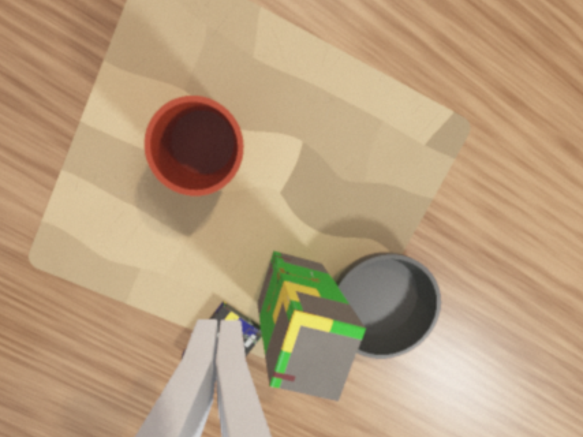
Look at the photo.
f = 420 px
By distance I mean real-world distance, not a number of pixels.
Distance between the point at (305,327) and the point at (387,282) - 153 mm
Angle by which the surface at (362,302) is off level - 0 deg
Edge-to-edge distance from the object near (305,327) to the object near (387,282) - 9 mm
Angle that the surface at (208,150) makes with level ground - 0 deg
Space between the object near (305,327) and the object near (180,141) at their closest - 79 mm
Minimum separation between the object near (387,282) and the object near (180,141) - 126 mm
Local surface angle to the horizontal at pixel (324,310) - 90 deg
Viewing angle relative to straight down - 15 deg
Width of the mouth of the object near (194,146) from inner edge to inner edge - 55 mm
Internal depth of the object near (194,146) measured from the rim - 80 mm
